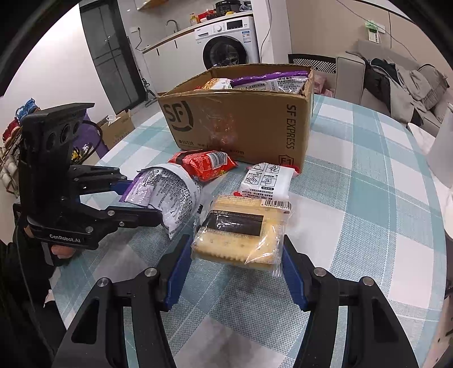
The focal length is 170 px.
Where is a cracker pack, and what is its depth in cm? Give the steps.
Position in the image: (241, 232)
Edges: (202, 223), (283, 238)
Size in pixels = √((283 − 202)² + (238 − 223)²) = 82 px
Actual size ≈ 5.8 cm
Depth = focal length × actual size ÷ size in pixels = 170 × 5.8 ÷ 82 = 12.0 cm
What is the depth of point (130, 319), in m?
0.118
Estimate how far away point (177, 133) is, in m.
0.244
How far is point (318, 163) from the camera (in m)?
0.209
